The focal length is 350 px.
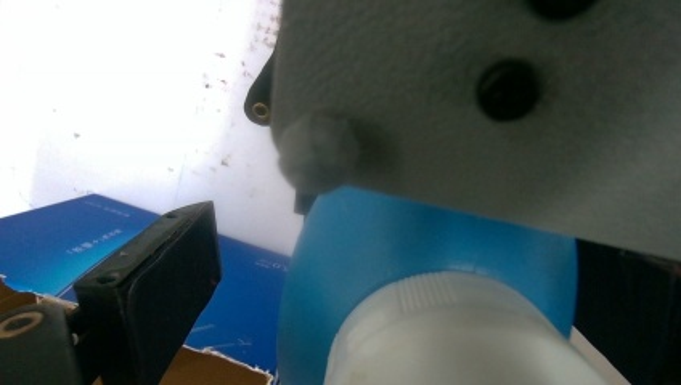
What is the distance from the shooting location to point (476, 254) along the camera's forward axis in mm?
62

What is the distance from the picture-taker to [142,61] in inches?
13.22

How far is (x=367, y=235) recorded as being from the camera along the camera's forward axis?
66mm

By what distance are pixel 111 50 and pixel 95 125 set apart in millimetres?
77

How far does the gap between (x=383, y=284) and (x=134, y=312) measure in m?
0.047

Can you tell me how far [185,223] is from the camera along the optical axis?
87 millimetres

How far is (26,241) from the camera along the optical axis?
0.255 metres

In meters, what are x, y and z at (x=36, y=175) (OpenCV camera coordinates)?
(-0.326, -0.018, 0.370)

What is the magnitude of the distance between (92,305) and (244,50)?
310 millimetres

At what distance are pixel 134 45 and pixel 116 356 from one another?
35.4 centimetres

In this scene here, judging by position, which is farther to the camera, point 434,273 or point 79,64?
point 79,64

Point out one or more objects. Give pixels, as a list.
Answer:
- white cap [450,329]

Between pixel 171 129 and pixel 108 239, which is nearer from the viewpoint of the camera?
pixel 108 239

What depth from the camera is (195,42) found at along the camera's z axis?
329 mm

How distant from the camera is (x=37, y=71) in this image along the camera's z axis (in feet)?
1.129

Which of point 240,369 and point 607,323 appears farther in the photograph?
point 240,369

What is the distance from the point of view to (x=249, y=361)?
21.9cm

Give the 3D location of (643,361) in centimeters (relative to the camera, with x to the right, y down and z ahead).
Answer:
(5.8, 3.3, 6.7)
